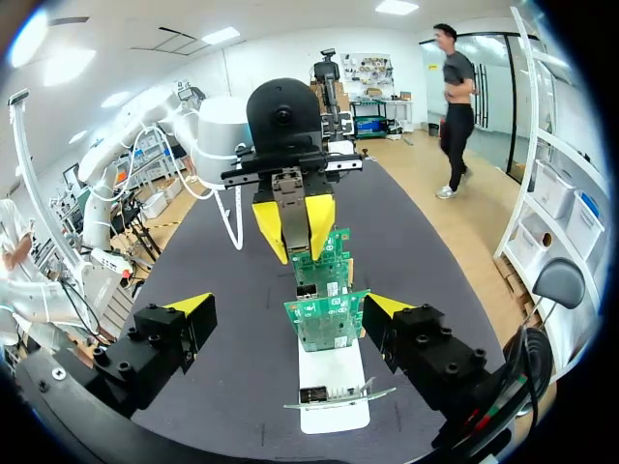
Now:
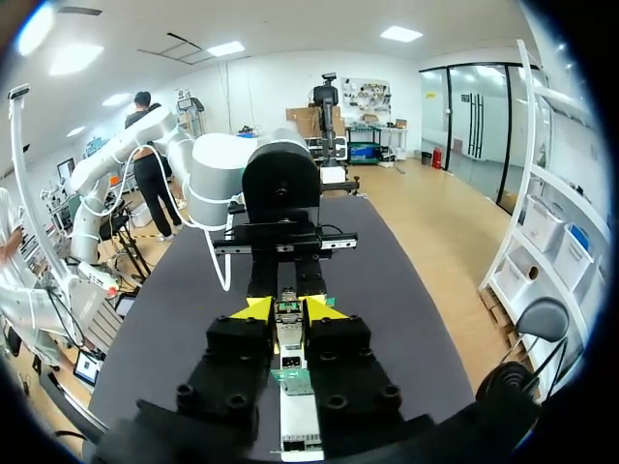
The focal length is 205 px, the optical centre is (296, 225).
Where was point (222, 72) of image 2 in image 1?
[220, 60]
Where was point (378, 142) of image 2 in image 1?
[384, 115]
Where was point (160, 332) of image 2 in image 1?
[173, 302]
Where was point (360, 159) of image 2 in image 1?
[367, 132]
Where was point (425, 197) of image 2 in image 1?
[434, 167]
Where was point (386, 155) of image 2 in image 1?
[393, 127]
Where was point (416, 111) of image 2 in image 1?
[419, 83]
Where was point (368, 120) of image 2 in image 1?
[372, 94]
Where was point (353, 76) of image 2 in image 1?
[353, 52]
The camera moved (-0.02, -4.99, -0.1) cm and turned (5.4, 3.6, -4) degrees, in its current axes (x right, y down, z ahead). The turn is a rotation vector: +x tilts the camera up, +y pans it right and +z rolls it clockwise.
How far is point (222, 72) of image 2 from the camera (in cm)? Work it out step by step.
In image 1: (220, 60)
Lens distortion: too large to triangulate
Depth by eye: about 297.0 cm
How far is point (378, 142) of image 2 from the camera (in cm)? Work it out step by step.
In image 1: (384, 115)
Lens distortion: too large to triangulate
Depth by eye: about 378.9 cm
